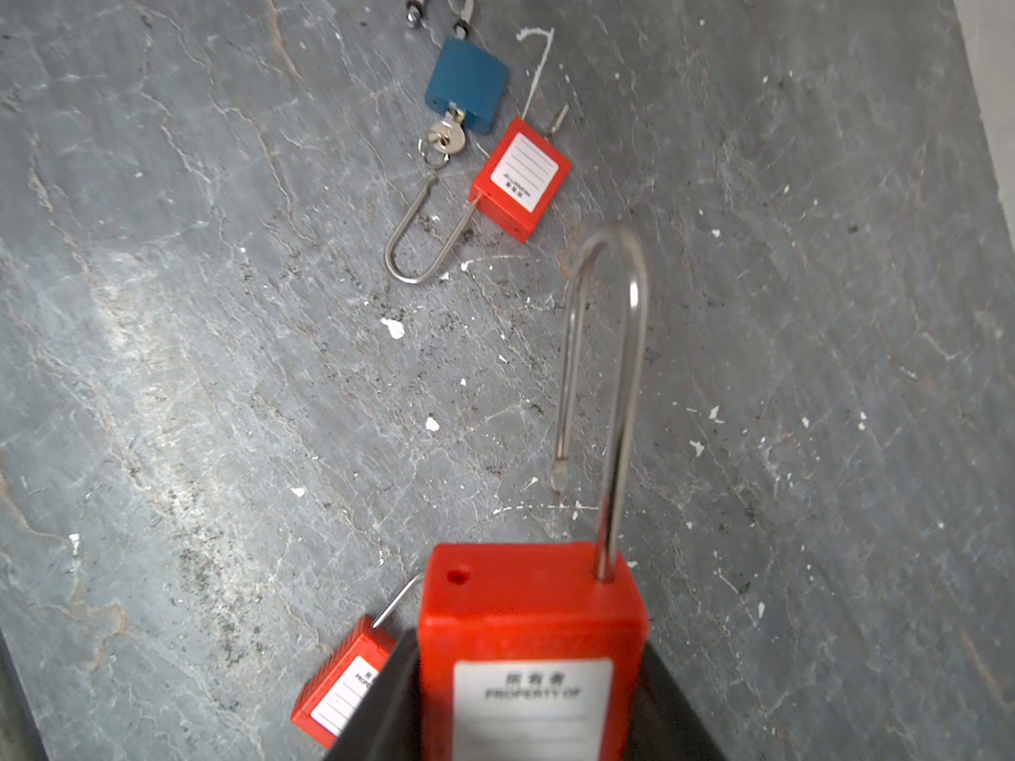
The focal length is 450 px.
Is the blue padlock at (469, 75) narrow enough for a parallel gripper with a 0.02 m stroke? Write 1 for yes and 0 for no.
0
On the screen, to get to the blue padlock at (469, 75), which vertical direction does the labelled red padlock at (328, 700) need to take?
up
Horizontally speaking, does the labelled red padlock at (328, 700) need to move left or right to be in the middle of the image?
right
